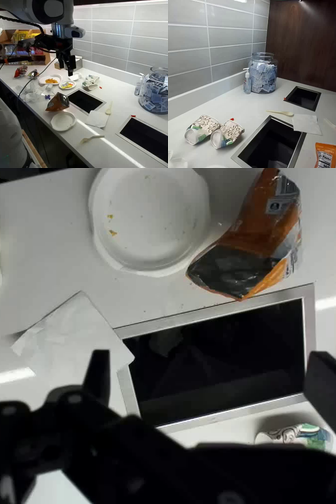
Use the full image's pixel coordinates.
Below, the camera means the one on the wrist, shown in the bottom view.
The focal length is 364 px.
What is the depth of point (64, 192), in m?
0.423
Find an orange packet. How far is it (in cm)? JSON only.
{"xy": [257, 234], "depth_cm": 35.3}
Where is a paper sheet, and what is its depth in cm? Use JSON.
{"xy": [71, 336], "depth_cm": 48.6}
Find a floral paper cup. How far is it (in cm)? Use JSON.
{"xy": [307, 435], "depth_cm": 54.2}
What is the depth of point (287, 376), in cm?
54.9
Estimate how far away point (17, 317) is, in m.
0.471
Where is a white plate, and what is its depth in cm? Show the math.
Pixel: (155, 211)
Edges: (92, 233), (208, 189)
Size in the image = √((208 − 92)² + (233 − 189)²) = 124 px
Real size ≈ 14.6 cm
Distance from the camera = focal length × real size / size in the image = 364 × 14.6 / 124 = 42.9 cm
